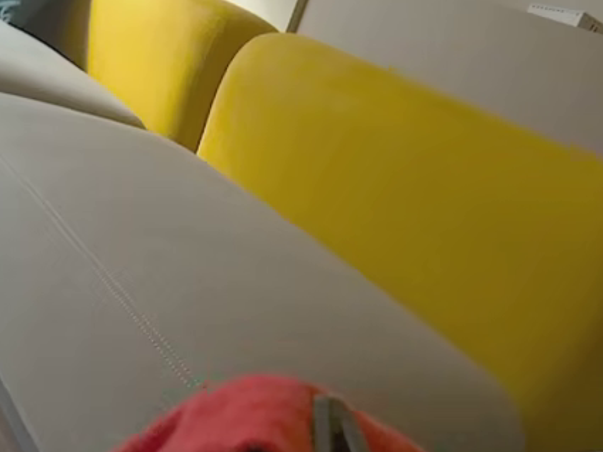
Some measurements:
In this picture, how far from the camera is the surface at (115, 255)? Round it. Reply in plain English. -> It's roughly 81 cm from the lens.
Estimate the camera's range to the surface at (301, 87). Round it. Reply in plain English. -> About 142 cm from the camera.
Relative to the camera, is the surface at (141, 387) farther off than the surface at (488, 233)? -> no
How much distance separates the camera from the surface at (144, 92)? Round it. Reply in plain English. -> 178 cm from the camera.
What is the depth value of the surface at (541, 102)? Round it. Reply in plain English. -> Estimated at 135 cm.
How far is the surface at (407, 347) from me, looking through this camera? Round it. Reply in plain English. -> Close to 83 cm.
Distance, the surface at (541, 102) to the surface at (144, 92)? Round it. Reply in plain English. -> Estimated: 94 cm.
